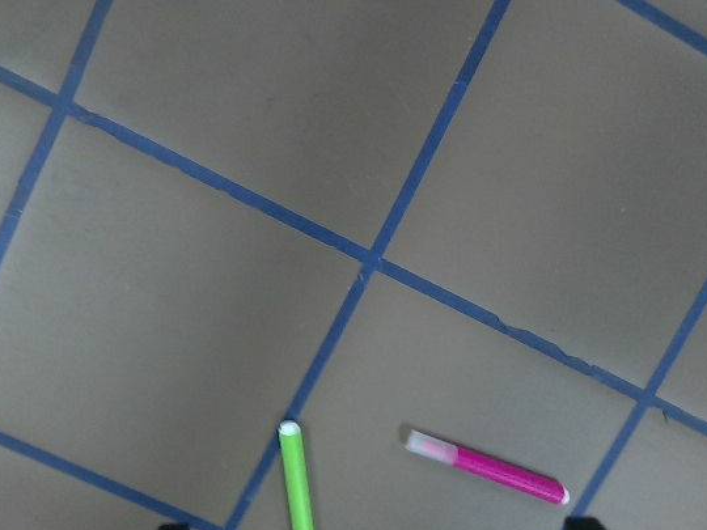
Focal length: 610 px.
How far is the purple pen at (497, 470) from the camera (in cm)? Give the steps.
Real size ≈ 13.2 cm
Opposite edges: (407, 438), (568, 496)
Size in pixels = √((568 − 407)² + (496 − 438)²) = 171 px
Distance = focal length × real size / size in pixels = 610 × 13.2 / 171 = 47.1 cm
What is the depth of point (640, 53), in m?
0.42
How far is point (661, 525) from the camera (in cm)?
48.2
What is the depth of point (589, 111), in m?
0.43
